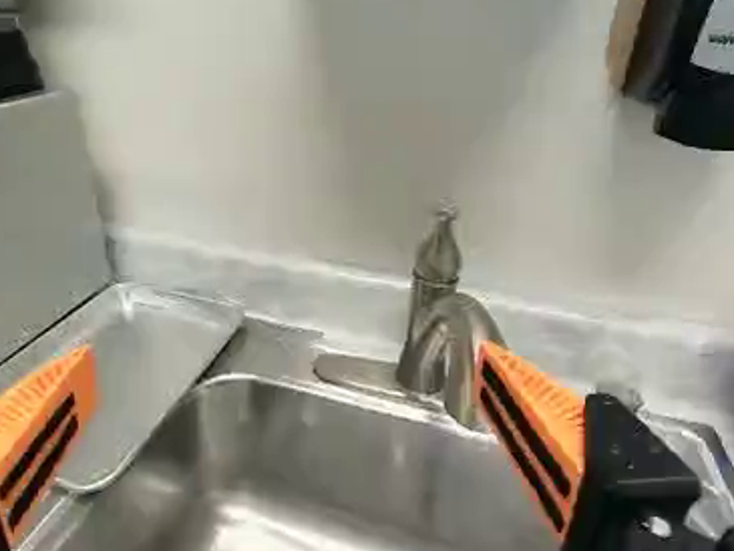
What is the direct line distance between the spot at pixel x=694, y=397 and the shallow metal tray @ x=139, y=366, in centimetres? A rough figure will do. ~66 centimetres.
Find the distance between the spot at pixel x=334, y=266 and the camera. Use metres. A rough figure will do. ~0.67 metres.
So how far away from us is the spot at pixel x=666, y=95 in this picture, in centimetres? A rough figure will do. ~44 centimetres.
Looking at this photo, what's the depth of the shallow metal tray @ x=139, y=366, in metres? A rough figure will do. ~0.58 metres.
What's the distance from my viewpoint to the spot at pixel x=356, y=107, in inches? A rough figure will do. ~22 inches.
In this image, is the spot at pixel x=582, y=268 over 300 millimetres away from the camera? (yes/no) Yes.
